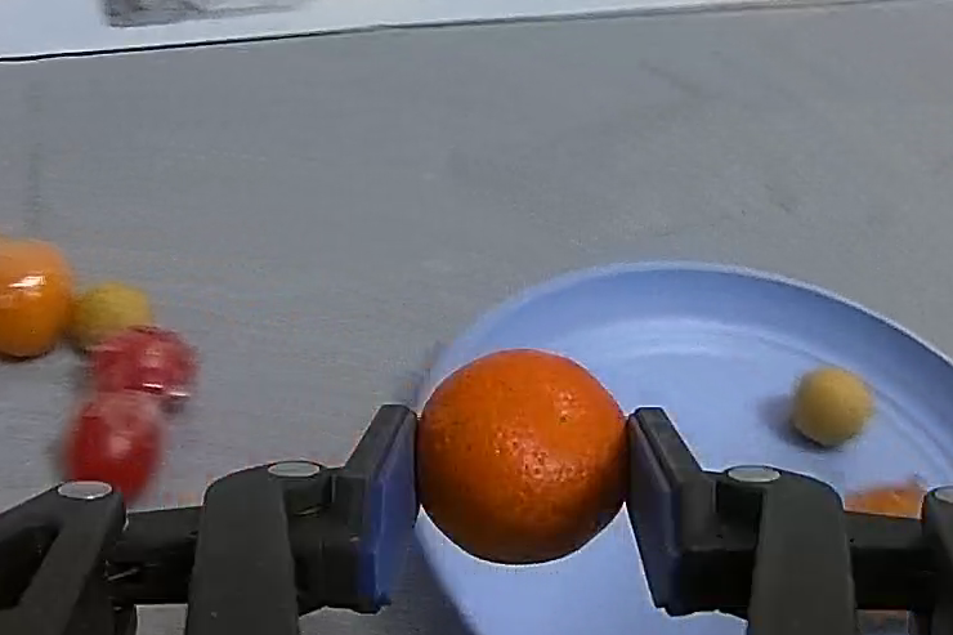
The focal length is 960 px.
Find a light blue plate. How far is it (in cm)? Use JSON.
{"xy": [710, 347], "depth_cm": 33.6}
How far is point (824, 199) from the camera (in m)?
0.447
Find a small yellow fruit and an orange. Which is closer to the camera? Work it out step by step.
Small yellow fruit: pixel (831, 405), depth ≈ 29.9 cm
Orange: pixel (524, 439), depth ≈ 13.8 cm
Compare the depths: 13.8 < 29.9
Answer: orange
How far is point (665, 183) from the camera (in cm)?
43.7
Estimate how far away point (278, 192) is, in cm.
39.2
